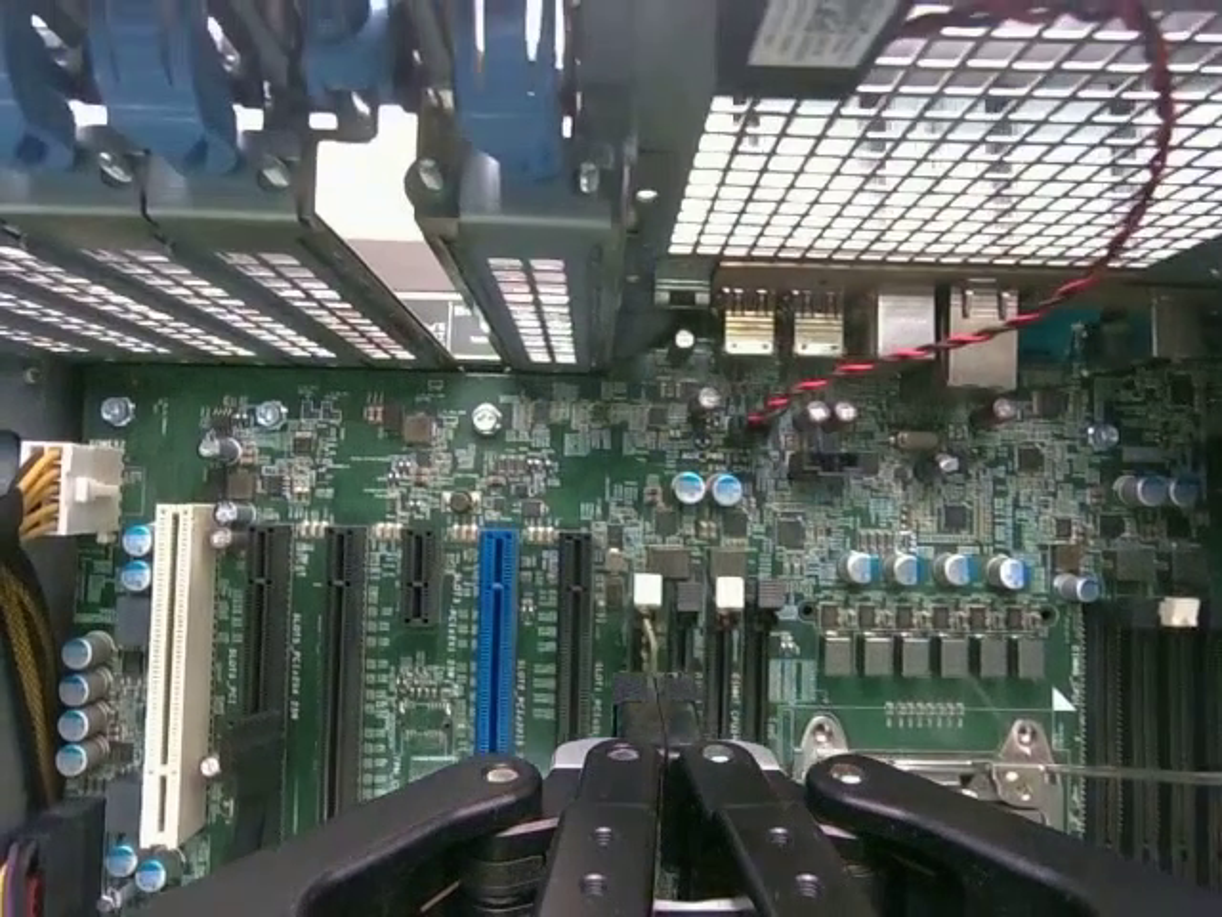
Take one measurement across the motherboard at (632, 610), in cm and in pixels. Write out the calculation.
Real size ≈ 29.9 cm
Endpoints: (79, 630), (1184, 591)
Size in pixels = √((1184 - 79)² + (630 - 591)²) = 1106 px
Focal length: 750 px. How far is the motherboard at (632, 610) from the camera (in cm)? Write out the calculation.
Distance from the camera = focal length × real size / size in pixels = 750 × 29.9 / 1106 = 20.3 cm
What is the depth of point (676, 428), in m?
0.207
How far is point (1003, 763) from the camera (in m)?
0.201
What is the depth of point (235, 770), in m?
0.175
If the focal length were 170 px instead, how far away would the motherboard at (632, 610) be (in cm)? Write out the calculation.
Distance from the camera = focal length × real size / size in pixels = 170 × 29.9 / 1106 = 4.6 cm
